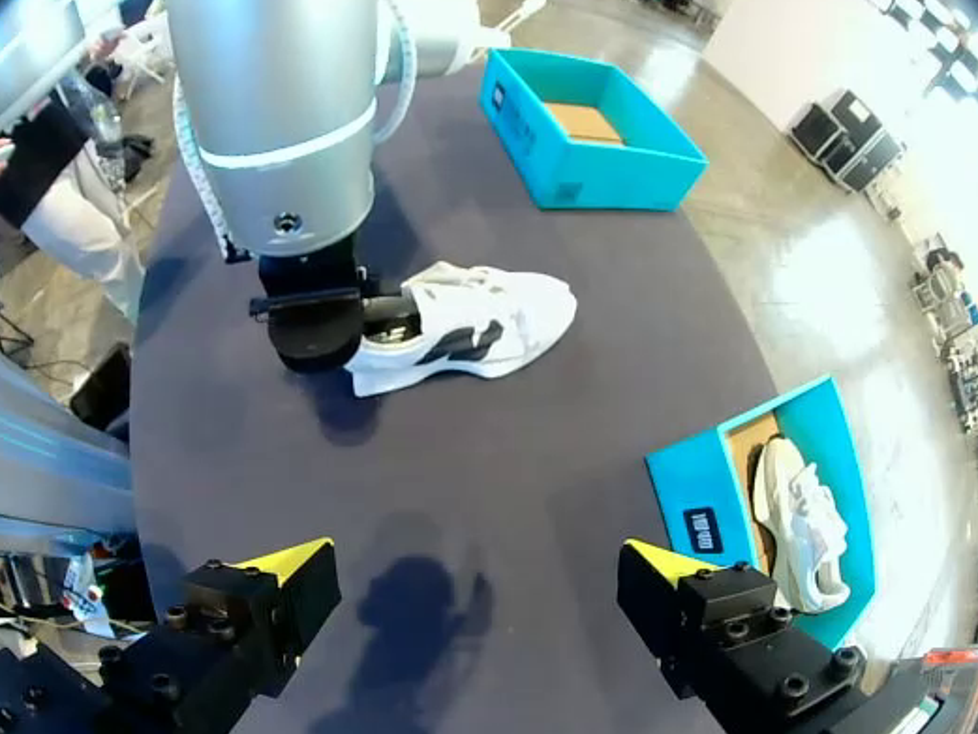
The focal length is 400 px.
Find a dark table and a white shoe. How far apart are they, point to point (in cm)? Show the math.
Dark table: at (473, 487), depth ~ 42.6 cm
White shoe: at (458, 325), depth ~ 38.5 cm
Difference in the image plane ~ 16.9 cm
Depth difference = 42.6 - 38.5 = 4.1 cm
Straight-line distance = sqrt(difference in the image plane**2 + depth difference**2) = sqrt(16.9**2 + 4.1**2) = 17.4 cm
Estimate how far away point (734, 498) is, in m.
0.33
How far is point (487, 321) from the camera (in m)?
0.40
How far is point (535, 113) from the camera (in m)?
0.48
